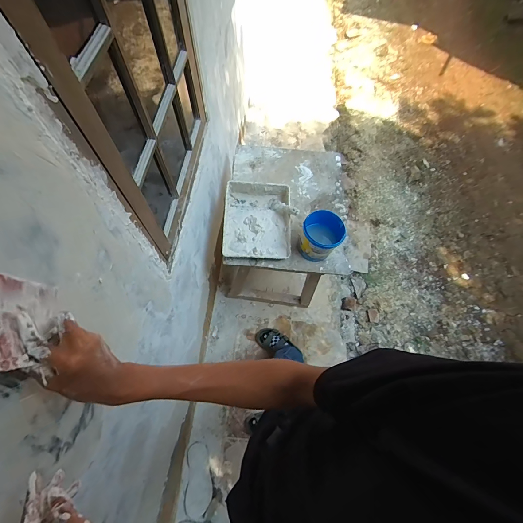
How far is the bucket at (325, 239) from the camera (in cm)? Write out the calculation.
Opposite edges: (322, 209), (322, 261)
Real size: about 21.0 cm
Size in pixels = 261 - 209 = 52 px
Focal length: about 280 px
Depth = focal length * real size / size in pixels = 280 * 21.0 / 52 = 113.1 cm
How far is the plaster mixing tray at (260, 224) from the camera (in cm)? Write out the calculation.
Opposite edges: (256, 182), (256, 258)
Real size: about 33.1 cm
Size in pixels = 258 - 182 = 76 px
Depth = focal length * real size / size in pixels = 280 * 33.1 / 76 = 121.9 cm
